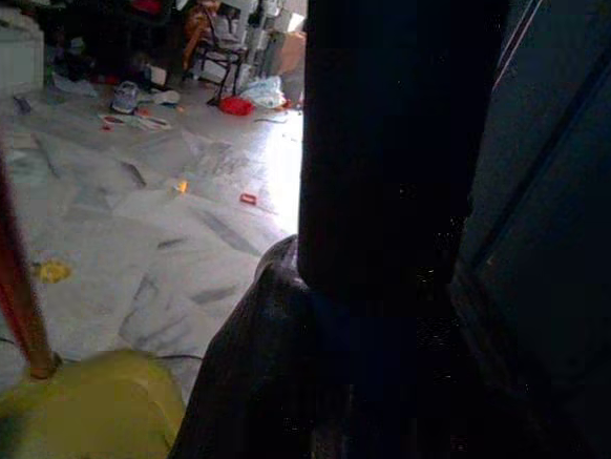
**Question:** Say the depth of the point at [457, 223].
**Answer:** 6.2 centimeters.

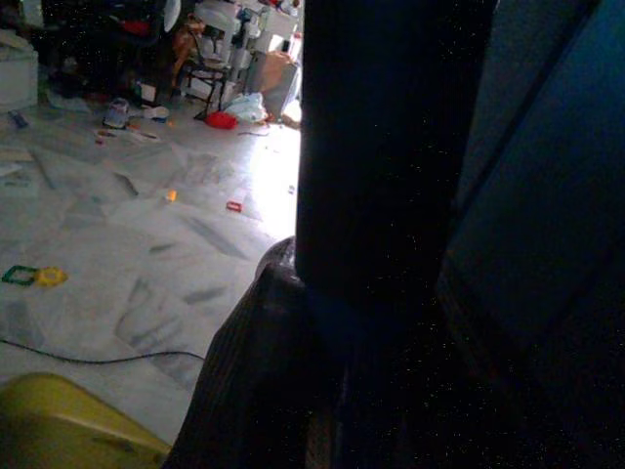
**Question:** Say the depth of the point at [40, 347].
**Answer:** 90.8 centimeters.

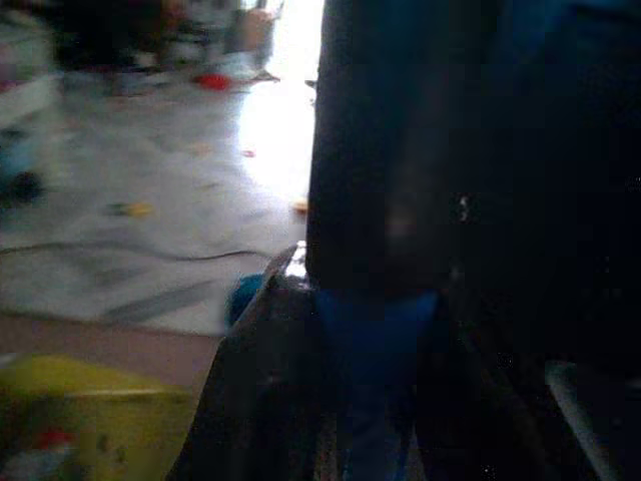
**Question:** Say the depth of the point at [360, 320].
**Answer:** 6.5 centimeters.

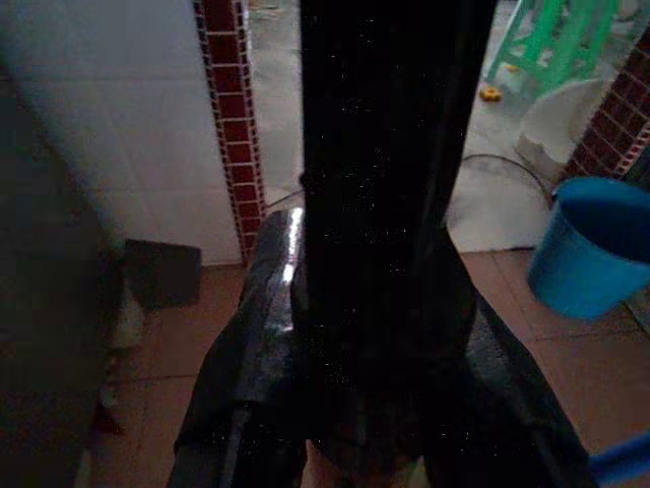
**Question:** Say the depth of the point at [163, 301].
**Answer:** 90.1 centimeters.

